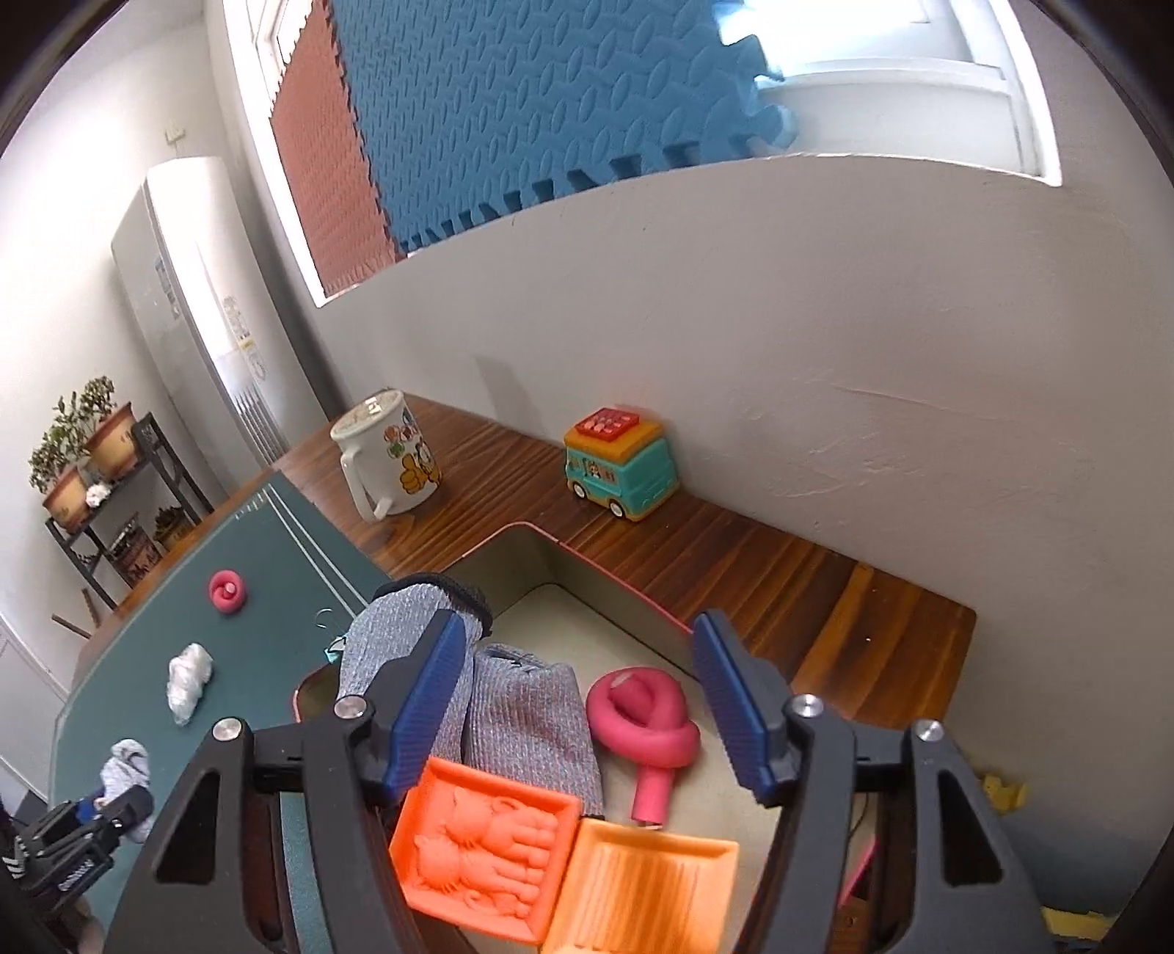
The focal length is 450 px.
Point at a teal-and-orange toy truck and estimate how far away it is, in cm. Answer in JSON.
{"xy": [621, 465], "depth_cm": 30.2}
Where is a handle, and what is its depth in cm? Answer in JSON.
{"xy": [352, 452], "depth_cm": 37.8}
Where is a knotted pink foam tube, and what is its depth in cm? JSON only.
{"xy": [637, 713], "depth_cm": 18.8}
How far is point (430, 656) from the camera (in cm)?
9.4
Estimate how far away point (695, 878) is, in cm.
10.1
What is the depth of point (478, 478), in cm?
44.1
